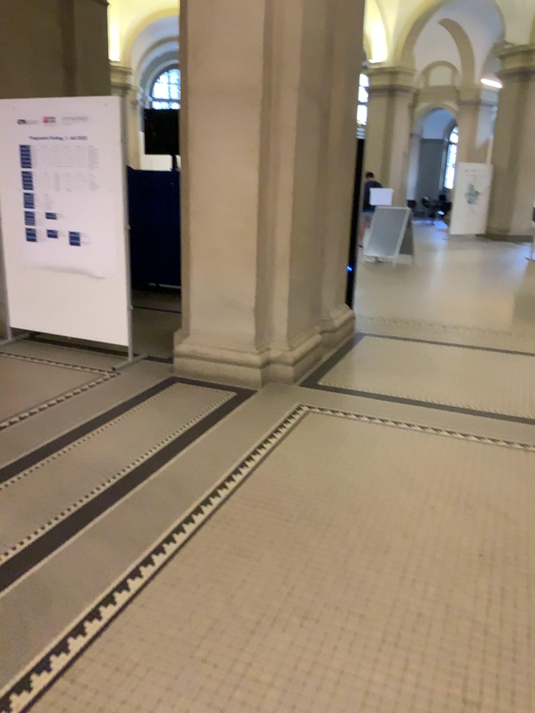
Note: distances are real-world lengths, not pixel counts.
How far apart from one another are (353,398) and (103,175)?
2417 mm

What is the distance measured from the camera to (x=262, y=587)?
2.15 meters

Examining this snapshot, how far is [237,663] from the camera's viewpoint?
1804 millimetres

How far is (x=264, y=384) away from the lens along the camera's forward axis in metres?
4.24

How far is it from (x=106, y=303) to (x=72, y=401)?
1.03m

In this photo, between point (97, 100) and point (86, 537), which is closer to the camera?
point (86, 537)

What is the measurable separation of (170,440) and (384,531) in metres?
1.36

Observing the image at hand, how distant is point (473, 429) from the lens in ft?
12.0

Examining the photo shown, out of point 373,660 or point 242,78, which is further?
point 242,78

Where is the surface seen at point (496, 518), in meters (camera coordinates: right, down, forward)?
(1.02, 0.75, 2.65)

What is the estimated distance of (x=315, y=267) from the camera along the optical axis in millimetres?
4605

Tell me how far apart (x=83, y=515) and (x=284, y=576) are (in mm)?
931

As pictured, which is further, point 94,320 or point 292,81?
point 94,320

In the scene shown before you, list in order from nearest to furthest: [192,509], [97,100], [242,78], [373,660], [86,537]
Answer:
[373,660]
[86,537]
[192,509]
[242,78]
[97,100]

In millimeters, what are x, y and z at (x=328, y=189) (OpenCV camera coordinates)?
(477, -1219, 4551)

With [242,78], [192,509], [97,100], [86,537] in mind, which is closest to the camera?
[86,537]

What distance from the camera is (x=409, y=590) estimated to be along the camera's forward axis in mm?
2168

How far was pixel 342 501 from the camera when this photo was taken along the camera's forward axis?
9.05 feet

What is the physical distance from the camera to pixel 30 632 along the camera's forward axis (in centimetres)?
189

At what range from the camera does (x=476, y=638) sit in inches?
76.5

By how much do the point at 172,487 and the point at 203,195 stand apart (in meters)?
2.12

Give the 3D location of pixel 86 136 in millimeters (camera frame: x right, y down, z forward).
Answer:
(-1318, -1555, 4355)

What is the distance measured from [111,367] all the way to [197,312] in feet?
2.73
